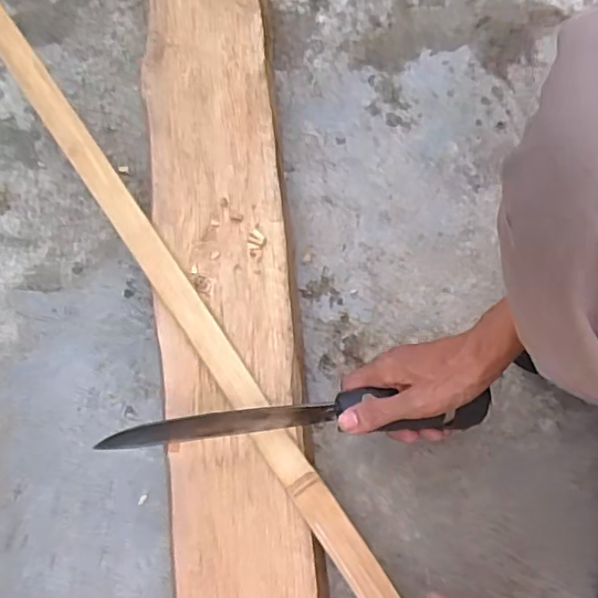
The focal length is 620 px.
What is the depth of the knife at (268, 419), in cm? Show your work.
Edge pixels: (106, 437), (488, 414)
True span across the line of sight: about 31.1 cm
Apparent span = sqrt((488 - 106)^2 + (437 - 414)^2) = 383 px
Distance from the camera = focal length * true span / apparent span = 620 * 31.1 / 383 = 50.3 cm
